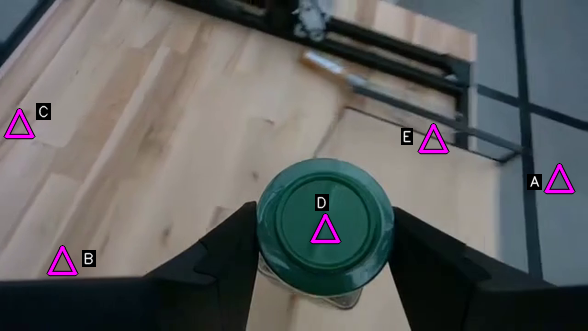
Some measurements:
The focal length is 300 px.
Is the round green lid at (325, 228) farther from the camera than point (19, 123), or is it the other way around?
Point (19, 123) is deeper.
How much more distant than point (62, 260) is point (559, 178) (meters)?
1.181 m behind.
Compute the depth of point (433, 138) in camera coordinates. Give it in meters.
The depth is 0.352 m.
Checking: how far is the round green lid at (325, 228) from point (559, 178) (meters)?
Approximately 2.001 m.
